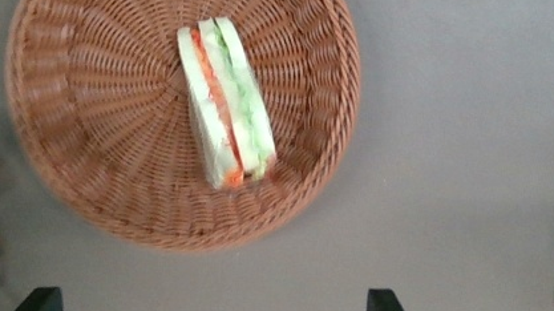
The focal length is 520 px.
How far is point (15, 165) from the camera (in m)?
0.489
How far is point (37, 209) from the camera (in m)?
0.496
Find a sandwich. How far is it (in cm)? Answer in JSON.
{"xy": [231, 126], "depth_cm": 37.7}
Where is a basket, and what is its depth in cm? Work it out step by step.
Pixel: (96, 83)
Endpoints: (7, 73), (358, 73)
Size in the image = 358 − 7 = 351 px
Real size ≈ 29.0 cm
Distance from the camera = focal length × real size ÷ size in the image = 520 × 29.0 ÷ 351 = 43.0 cm
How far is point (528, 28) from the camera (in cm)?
47.3
